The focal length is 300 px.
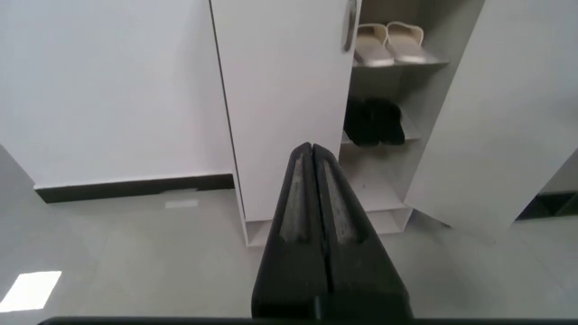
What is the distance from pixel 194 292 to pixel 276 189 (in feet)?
1.317

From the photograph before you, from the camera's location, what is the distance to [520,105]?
63.5 cm

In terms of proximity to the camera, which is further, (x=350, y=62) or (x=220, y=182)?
(x=220, y=182)

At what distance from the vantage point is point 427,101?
795 millimetres

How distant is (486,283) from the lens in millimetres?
928

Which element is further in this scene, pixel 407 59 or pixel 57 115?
pixel 57 115

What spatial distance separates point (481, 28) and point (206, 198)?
3.166ft

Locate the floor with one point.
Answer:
[117,244]

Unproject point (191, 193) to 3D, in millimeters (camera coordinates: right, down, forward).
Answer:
(-371, 105, 1120)

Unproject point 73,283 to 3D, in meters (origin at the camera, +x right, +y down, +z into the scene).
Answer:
(-0.651, 0.355, 0.878)

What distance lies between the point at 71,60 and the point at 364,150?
3.099 ft

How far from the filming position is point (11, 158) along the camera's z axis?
1200 mm

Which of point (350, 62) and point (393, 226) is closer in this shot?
point (350, 62)

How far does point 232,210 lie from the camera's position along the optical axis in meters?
1.073

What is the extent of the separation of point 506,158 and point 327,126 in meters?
0.441

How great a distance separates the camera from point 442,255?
3.243ft

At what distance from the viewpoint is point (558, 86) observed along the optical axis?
58.2cm

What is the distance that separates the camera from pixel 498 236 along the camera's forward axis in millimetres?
797
